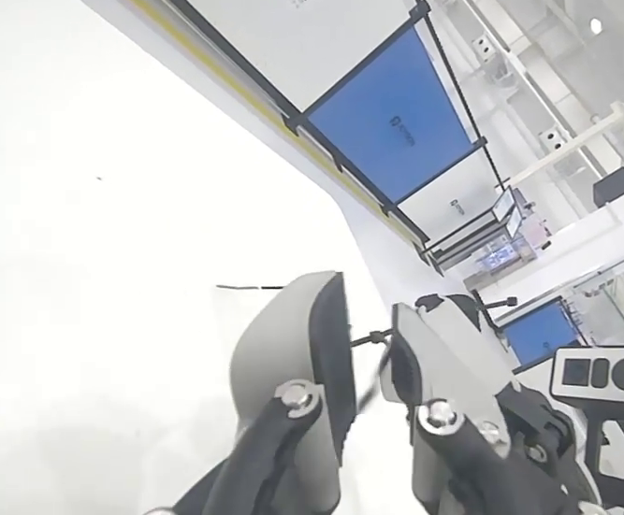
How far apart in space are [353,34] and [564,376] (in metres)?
2.449

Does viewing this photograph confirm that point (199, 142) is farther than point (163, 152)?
Yes

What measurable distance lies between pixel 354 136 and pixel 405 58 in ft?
1.861

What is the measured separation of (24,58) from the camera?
324 mm

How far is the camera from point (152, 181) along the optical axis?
0.363 metres

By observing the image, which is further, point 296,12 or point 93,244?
point 296,12

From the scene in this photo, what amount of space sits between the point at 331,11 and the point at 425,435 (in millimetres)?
2482

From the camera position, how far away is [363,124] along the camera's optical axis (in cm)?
283.1

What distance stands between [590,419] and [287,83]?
2.532 m

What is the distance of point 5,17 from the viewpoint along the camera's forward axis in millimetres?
329

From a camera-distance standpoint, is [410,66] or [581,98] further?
[581,98]

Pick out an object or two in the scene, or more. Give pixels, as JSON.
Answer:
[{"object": "zip tie", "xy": [375, 337]}]

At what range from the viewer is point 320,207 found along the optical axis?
2.128 feet

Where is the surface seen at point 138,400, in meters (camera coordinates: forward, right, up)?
(0.237, -0.093, -0.078)

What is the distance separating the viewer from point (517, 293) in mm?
3126

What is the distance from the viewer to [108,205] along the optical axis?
1.011ft

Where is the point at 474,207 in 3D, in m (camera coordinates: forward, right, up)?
(3.715, 1.457, 0.442)

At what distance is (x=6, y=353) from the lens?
0.664 ft
